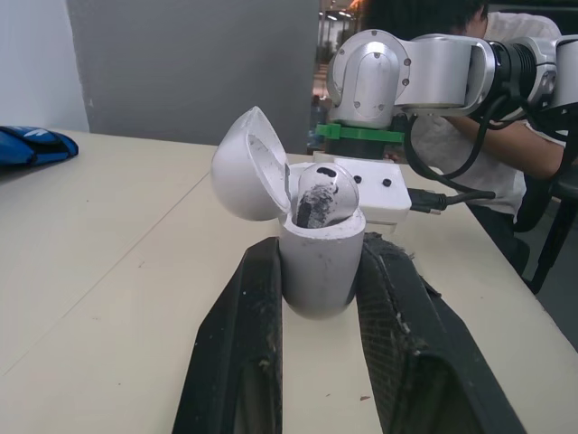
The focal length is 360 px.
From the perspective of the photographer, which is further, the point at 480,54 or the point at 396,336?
the point at 480,54

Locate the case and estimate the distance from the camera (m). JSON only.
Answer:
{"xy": [321, 249], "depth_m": 0.075}

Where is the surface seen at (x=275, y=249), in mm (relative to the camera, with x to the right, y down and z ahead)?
(-3, 7, 82)

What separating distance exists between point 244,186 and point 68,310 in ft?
0.869

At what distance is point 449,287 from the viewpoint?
331 millimetres

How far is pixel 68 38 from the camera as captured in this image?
2.420 feet

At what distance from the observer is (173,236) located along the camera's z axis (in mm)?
378

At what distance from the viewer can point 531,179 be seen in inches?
36.42

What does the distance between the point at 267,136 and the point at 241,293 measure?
41 millimetres

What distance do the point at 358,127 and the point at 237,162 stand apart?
0.210 m

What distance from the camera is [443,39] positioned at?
24.8 centimetres

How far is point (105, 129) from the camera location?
83.6 centimetres

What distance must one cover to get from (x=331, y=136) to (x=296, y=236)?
208 mm

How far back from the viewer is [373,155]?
0.911 ft

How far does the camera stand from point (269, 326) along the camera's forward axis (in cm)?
6.2

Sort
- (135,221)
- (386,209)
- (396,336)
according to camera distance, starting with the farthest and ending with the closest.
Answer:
(135,221) → (386,209) → (396,336)

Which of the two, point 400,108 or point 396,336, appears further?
point 400,108

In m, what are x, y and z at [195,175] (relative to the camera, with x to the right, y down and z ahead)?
(-0.141, -0.064, 0.536)
